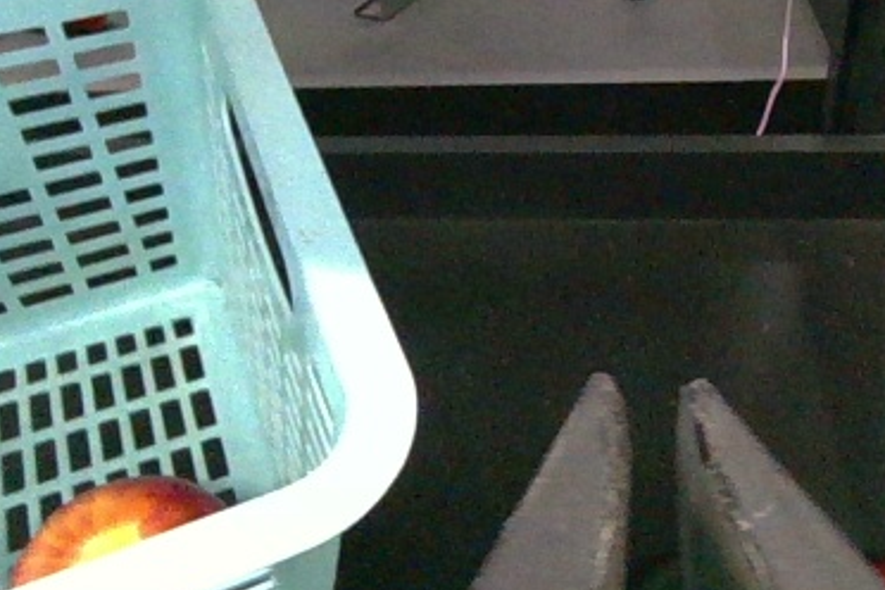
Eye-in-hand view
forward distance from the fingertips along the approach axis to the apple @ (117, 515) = 15.7 centimeters
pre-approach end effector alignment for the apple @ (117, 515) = left by 16.9 centimeters, then down by 19.5 centimeters
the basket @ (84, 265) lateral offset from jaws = left by 24.5 centimeters
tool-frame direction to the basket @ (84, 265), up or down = down
